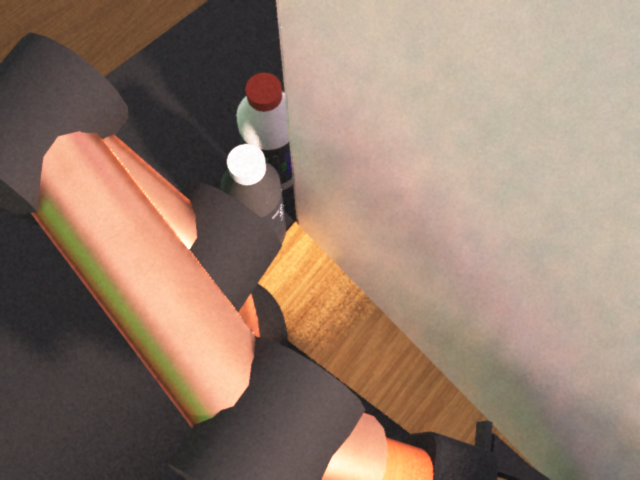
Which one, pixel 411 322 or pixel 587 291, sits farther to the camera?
pixel 411 322

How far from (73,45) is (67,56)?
1561 mm

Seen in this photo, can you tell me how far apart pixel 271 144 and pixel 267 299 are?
0.136 meters

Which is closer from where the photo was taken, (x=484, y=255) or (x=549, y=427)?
(x=484, y=255)

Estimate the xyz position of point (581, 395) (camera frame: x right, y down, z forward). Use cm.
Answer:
(17.1, 10.2, 64.6)

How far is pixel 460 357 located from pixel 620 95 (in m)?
0.442

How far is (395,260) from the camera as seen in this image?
76.9 centimetres

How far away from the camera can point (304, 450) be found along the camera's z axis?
0.571 metres

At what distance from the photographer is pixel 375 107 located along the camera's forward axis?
596 mm

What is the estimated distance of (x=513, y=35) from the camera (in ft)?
1.387

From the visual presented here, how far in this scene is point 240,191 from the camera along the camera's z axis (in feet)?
2.671

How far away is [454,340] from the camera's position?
0.787m

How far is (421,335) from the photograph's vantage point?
854 mm

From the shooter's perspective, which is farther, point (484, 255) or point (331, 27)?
point (484, 255)

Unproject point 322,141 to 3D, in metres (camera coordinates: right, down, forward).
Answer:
(0.002, -0.071, 0.717)

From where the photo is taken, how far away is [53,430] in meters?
0.870

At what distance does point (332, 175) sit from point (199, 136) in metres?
0.264

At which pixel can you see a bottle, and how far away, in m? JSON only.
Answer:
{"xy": [267, 123], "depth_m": 0.842}
